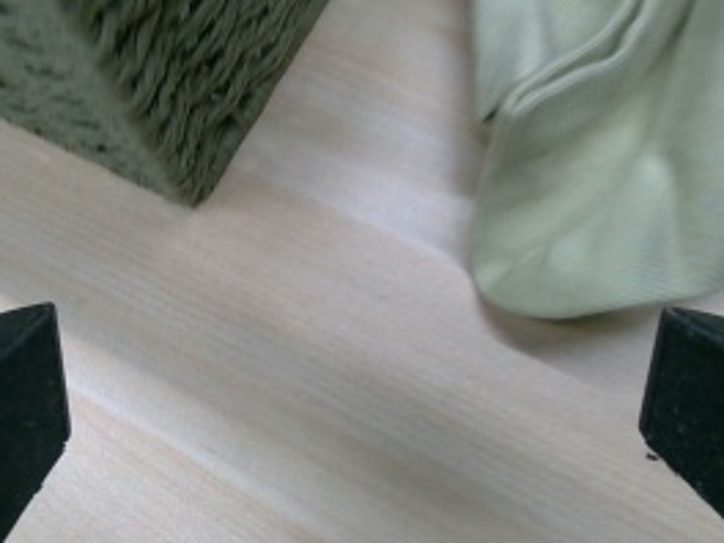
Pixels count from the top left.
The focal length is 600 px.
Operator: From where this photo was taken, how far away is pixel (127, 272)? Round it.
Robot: I'd say 17 cm.
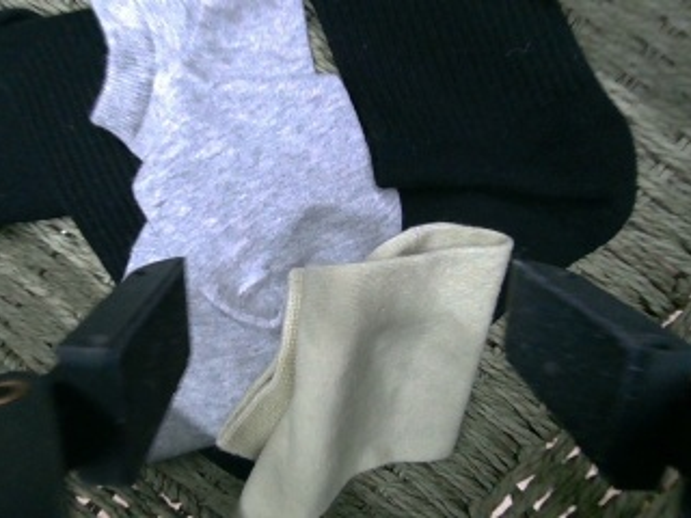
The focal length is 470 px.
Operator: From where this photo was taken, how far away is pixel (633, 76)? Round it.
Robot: I'd say 16 cm.
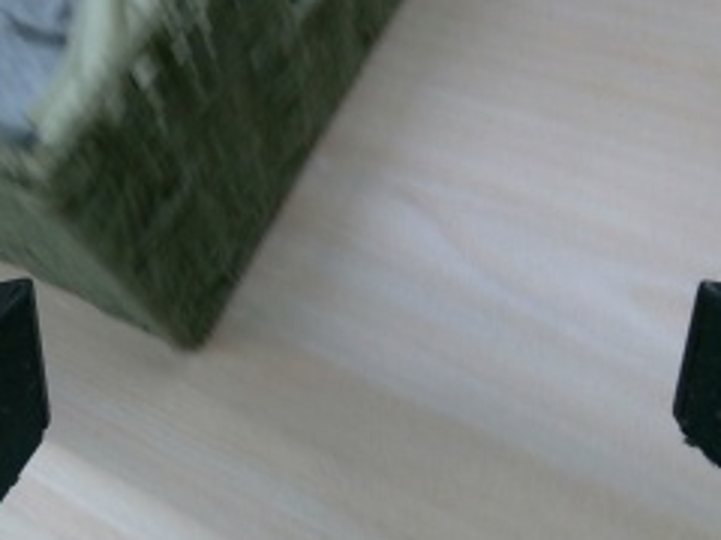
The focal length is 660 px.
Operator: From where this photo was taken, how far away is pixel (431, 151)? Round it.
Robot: I'd say 25 cm.
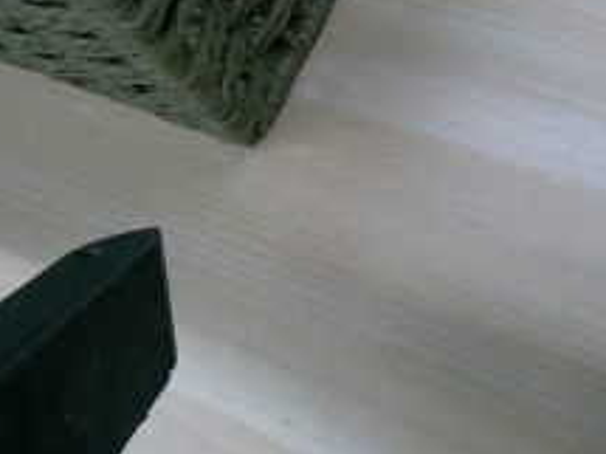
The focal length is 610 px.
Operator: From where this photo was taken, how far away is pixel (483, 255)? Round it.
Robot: I'd say 14 cm.
